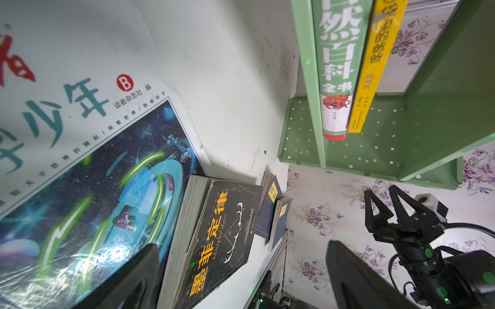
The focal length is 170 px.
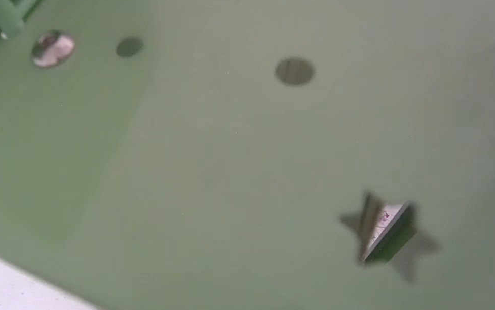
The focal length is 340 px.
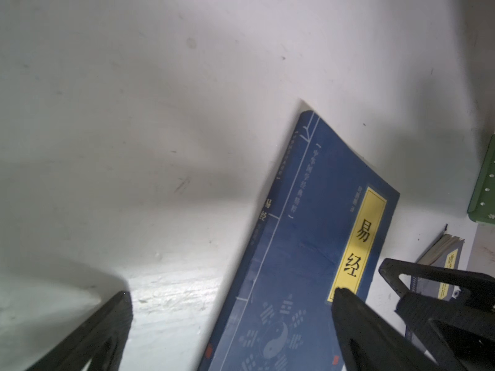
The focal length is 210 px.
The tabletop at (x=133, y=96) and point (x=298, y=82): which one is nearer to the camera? The tabletop at (x=133, y=96)
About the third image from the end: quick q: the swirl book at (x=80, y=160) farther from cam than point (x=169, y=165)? No
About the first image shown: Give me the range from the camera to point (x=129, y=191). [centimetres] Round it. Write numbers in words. Fourteen centimetres
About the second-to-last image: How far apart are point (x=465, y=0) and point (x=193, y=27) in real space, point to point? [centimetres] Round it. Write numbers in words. Five centimetres
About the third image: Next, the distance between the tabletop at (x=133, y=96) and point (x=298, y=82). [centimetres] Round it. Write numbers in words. Nine centimetres
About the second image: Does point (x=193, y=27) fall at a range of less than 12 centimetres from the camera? Yes
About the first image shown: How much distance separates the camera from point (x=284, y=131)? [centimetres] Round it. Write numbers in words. Forty-eight centimetres
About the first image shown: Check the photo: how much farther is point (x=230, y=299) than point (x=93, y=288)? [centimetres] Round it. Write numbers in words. Twenty-one centimetres
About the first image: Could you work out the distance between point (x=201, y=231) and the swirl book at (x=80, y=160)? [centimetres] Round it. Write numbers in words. Twelve centimetres
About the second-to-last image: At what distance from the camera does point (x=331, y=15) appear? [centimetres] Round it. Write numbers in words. Eight centimetres
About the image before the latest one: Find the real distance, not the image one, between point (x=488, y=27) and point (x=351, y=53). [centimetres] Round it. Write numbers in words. Two centimetres
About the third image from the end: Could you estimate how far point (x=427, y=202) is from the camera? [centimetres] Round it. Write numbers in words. Thirty-seven centimetres
